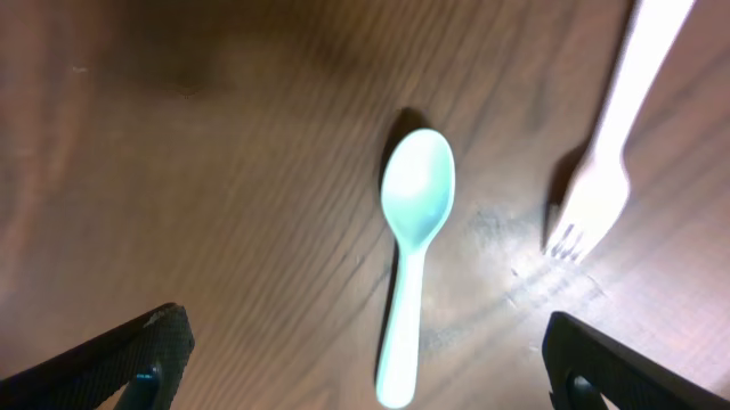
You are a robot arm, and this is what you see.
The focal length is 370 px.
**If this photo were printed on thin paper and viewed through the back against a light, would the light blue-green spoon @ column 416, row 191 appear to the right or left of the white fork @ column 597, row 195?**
right

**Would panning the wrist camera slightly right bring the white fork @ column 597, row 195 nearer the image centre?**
yes

